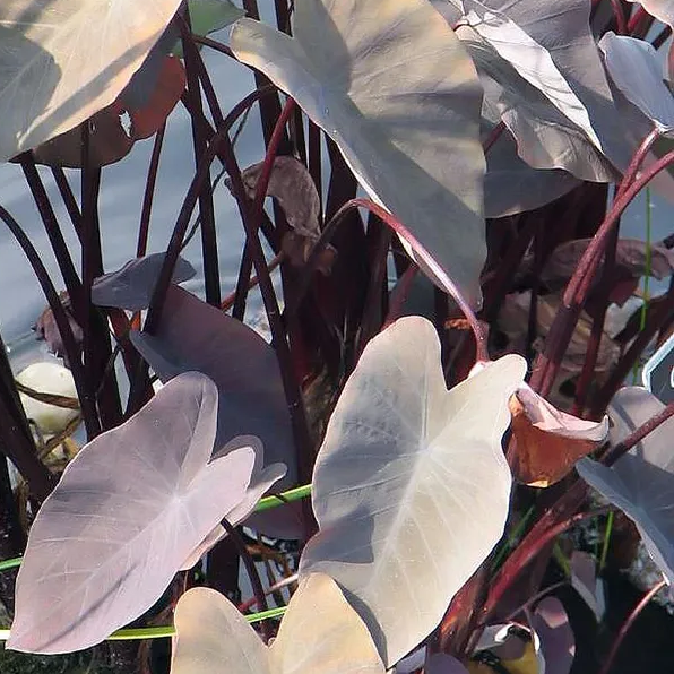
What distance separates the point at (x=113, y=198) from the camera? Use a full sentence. Measured from the camera, the point at (x=113, y=198) is 2.09 metres away.
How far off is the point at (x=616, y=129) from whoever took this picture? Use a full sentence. The point at (x=616, y=129) lies at roughly 1.28 metres from the camera.
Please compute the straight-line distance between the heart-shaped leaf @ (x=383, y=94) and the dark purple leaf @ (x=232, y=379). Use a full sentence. The distance from the heart-shaped leaf @ (x=383, y=94) to the dark purple leaf @ (x=232, y=379) is 0.26 metres.
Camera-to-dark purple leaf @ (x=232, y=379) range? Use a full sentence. The camera sees the dark purple leaf @ (x=232, y=379) at a depth of 1.35 metres.
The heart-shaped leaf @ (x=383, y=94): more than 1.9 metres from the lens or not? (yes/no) no
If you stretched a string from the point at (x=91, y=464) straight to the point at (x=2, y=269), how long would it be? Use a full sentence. Measured in 3D, the distance from the point at (x=91, y=464) to the point at (x=2, y=269) is 0.85 metres.
